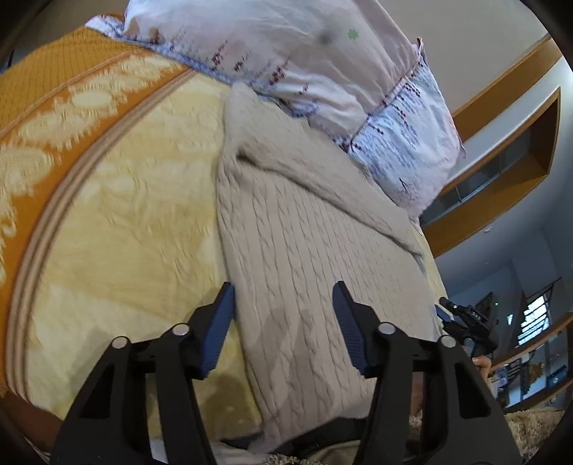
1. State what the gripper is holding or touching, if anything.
The gripper's blue-grey fingertips are at the near end of a beige cloth on the bed.
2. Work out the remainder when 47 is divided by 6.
The remainder is 5.
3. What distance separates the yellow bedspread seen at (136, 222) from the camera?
I'd estimate 4.0 inches.
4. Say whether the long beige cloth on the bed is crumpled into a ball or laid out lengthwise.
Laid out lengthwise
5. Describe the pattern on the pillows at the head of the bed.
Small printed motifs on white
